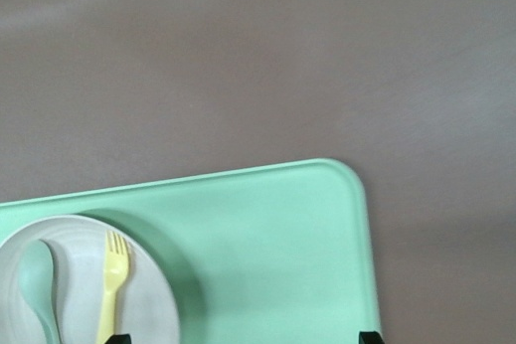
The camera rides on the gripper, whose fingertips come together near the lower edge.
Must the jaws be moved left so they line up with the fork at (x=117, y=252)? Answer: yep
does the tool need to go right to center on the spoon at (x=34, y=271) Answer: nope
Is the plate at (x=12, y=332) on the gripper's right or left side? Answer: left
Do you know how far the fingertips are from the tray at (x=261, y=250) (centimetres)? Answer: 17.3 centimetres
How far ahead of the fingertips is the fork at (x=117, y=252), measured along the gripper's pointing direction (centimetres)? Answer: 18.3 centimetres
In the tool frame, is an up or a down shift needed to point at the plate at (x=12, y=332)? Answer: down
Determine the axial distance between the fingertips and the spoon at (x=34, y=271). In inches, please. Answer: 7.3 inches
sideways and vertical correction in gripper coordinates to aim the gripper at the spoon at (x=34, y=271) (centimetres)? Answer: left by 20.5 centimetres; down by 2.8 centimetres
